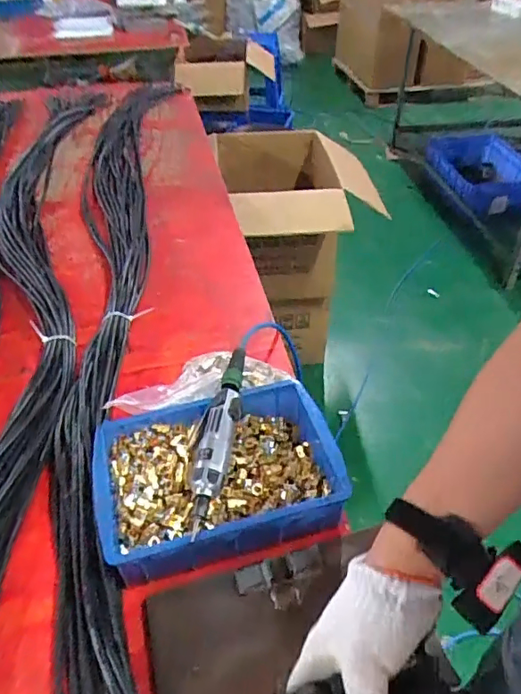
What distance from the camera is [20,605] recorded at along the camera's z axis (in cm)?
65.0

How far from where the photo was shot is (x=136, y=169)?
140.0 centimetres

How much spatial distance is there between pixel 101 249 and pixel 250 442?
612mm

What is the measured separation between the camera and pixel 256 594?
61.4cm

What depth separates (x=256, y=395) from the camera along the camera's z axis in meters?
0.758

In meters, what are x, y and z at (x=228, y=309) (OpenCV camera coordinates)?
(-0.063, -0.076, 1.072)

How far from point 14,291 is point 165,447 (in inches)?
21.20

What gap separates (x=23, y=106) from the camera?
1.819 metres

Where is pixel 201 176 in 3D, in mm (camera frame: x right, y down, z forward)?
(-156, -450, 1415)

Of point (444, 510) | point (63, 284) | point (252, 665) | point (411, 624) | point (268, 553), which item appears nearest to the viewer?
point (411, 624)

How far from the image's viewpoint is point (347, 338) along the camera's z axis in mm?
2040

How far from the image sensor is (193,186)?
1383mm

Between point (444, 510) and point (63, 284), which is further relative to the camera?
point (63, 284)

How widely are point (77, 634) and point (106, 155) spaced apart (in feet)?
3.799

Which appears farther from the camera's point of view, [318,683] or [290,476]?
[290,476]

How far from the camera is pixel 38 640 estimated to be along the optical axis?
605mm

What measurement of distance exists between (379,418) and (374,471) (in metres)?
0.194

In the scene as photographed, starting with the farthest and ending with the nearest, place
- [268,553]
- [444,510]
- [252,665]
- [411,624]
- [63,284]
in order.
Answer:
[63,284], [268,553], [252,665], [444,510], [411,624]

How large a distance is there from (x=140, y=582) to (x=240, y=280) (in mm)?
653

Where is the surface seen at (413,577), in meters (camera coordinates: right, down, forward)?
(0.113, 0.171, 0.398)

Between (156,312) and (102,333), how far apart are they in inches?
5.44

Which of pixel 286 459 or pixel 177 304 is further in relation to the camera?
pixel 177 304

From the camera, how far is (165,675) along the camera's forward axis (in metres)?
0.556
